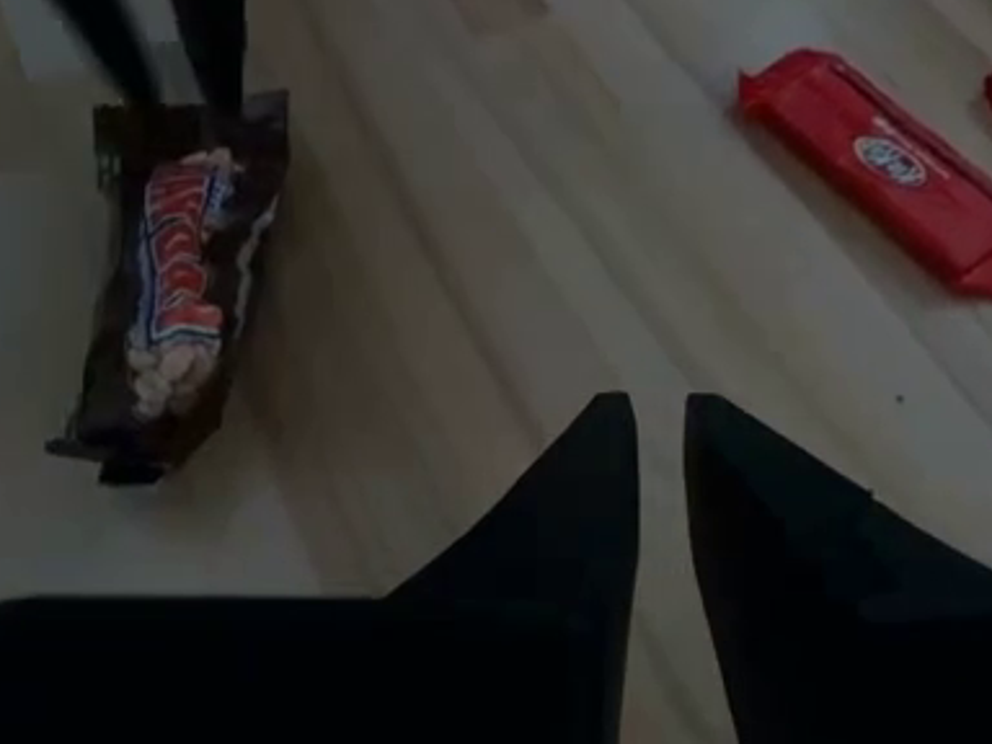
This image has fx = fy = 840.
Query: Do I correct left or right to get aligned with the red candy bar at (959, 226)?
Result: Right.
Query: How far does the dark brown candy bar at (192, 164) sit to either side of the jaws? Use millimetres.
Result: Left 92 mm.
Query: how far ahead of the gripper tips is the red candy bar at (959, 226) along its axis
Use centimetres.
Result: About 10.8 cm.
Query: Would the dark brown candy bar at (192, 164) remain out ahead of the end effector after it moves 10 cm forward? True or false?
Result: False.
